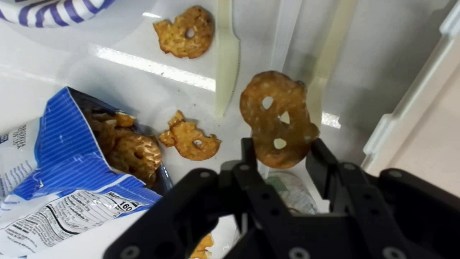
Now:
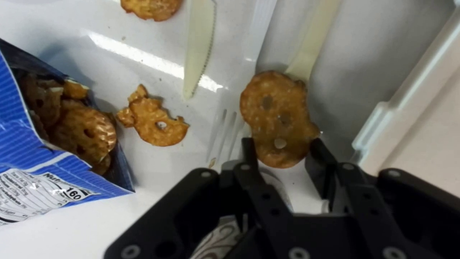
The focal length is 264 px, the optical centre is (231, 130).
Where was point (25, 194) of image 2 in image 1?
[88, 210]
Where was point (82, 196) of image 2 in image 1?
[132, 208]
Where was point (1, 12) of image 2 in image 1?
[58, 59]
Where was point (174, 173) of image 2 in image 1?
hidden
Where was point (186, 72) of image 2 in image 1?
[217, 98]
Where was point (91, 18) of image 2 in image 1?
[135, 59]
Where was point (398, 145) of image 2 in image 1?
[402, 145]
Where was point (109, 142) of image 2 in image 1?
[156, 161]
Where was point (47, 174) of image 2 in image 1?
[110, 192]
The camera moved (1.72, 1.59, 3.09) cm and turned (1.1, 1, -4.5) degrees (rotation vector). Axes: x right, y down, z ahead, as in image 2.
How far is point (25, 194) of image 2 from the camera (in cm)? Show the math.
Same point in image 1: (88, 210)
Lens distortion: small
Corrected for the turn = (88, 210) rotated by (-1.1, -1, 4.5) degrees = (75, 205)
Disparity in x = 75 - 25 = 50 px
Pixels from centre = 75 - 231 = -156 px
Depth = (focal length · move right - pixels from centre · move ahead) / disparity = (264 · 1.72 - (-156) · 3.09) / 50 = (454.08 - (-482.04)) / 50 = 936.12 / 50 = 18.7 cm
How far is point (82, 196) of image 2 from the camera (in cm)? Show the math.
Same point in image 1: (132, 208)
Lens distortion: small
Corrected for the turn = (132, 208) rotated by (-1.1, -1, 4.5) degrees = (120, 206)
Disparity in x = 120 - 82 = 38 px
Pixels from centre = 120 - 231 = -111 px
Depth = (focal length · move right - pixels from centre · move ahead) / disparity = (264 · 1.72 - (-111) · 3.09) / 38 = (454.08 - (-342.99)) / 38 = 797.07 / 38 = 21.0 cm
